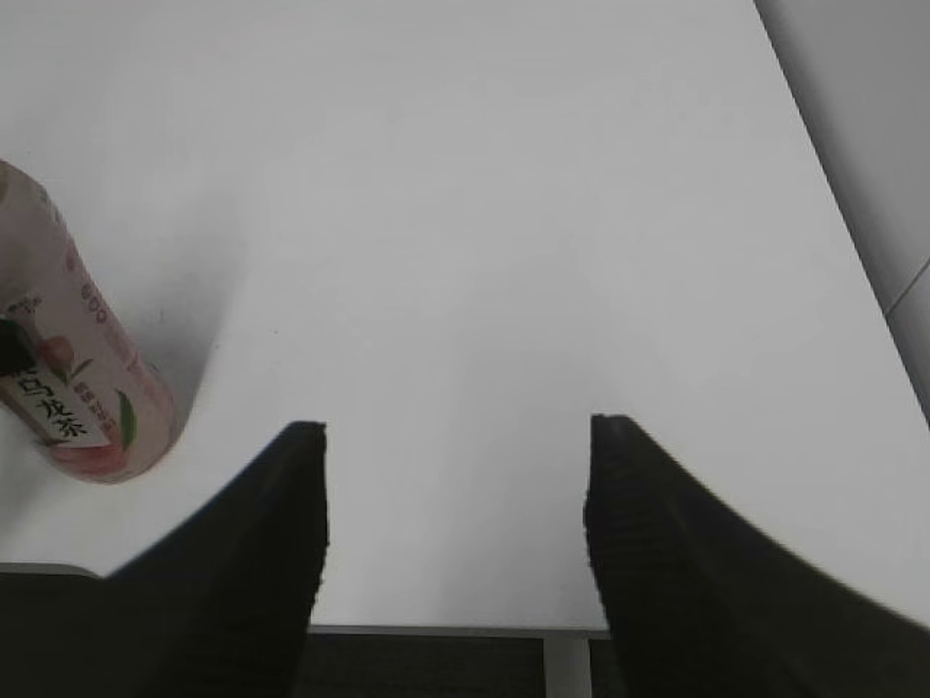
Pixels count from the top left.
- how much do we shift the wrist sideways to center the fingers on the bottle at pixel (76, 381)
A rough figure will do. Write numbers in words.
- Sixteen centimetres left
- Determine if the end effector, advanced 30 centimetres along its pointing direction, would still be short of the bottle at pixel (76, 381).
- No
